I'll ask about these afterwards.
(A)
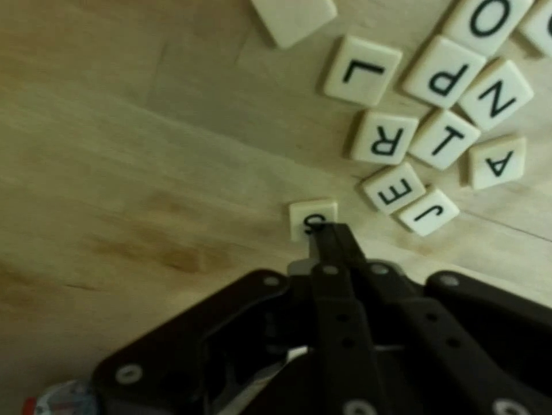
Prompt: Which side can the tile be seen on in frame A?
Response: Right

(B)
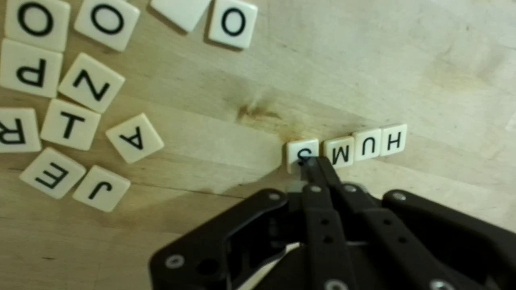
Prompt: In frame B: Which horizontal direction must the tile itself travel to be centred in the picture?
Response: Right

